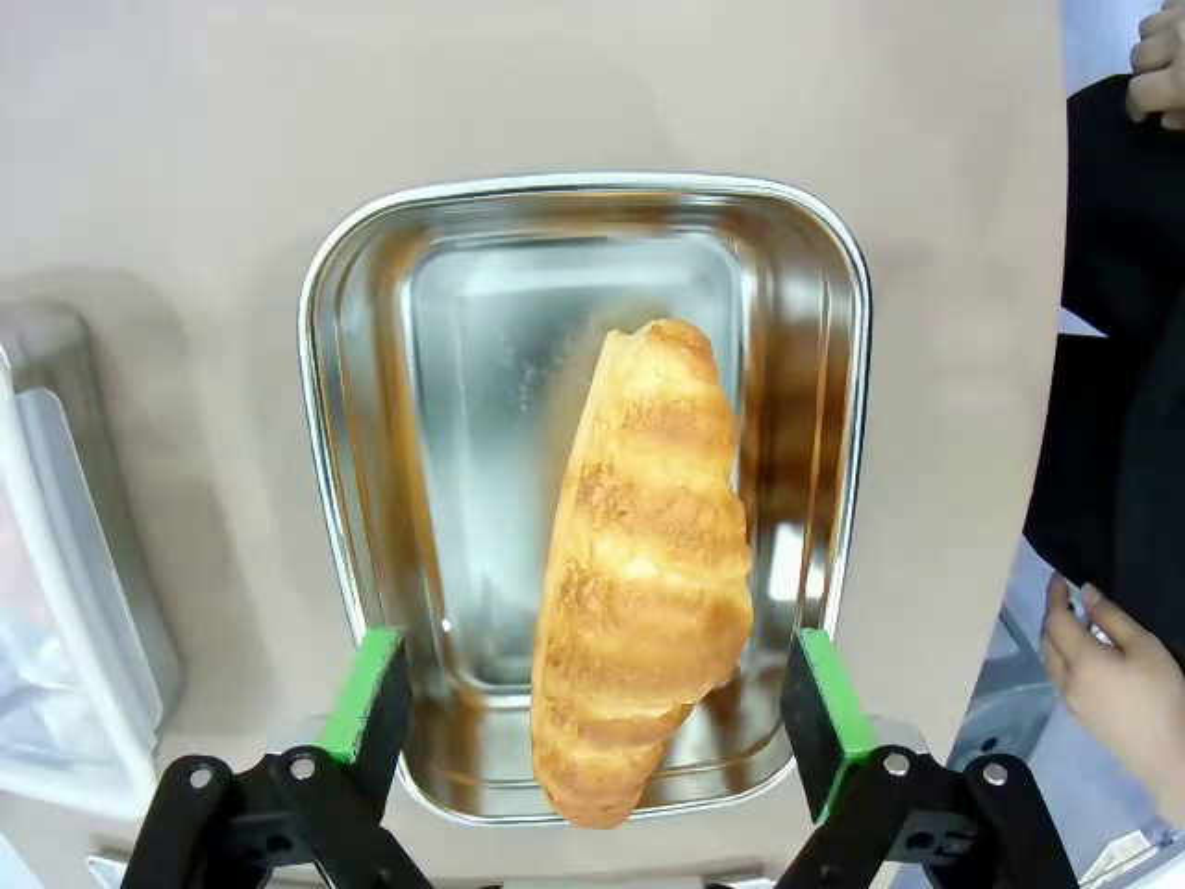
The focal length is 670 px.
> How much jaw opening does the croissant near x=643, y=628 require?
Approximately 48 millimeters.
> Could you estimate how far the croissant near x=643, y=628 is from the camera?
Approximately 148 millimeters.
